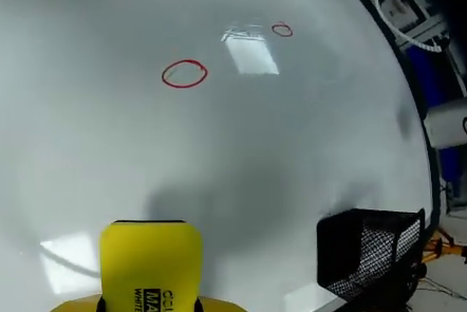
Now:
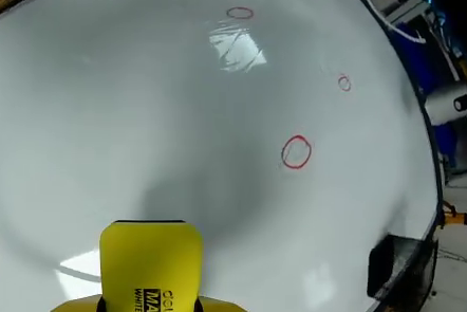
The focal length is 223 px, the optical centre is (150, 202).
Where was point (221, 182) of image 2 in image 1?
[88, 95]
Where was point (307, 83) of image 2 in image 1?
[221, 21]
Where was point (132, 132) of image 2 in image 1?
[33, 63]
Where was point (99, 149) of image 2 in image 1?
[10, 76]
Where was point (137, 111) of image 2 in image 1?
[42, 48]
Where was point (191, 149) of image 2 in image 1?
[70, 70]
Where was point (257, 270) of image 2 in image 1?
[116, 187]
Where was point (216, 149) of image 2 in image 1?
[91, 69]
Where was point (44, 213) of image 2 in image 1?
out of view
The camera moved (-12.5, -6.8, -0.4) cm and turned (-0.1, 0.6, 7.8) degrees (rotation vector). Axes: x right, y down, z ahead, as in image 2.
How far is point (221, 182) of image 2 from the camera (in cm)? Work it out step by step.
Same point in image 1: (88, 95)
Lens distortion: too large to triangulate
Depth by eye ≈ 17.4 cm
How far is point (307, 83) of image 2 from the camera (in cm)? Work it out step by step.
Same point in image 1: (221, 21)
Lens distortion: too large to triangulate
Depth by eye ≈ 17.1 cm
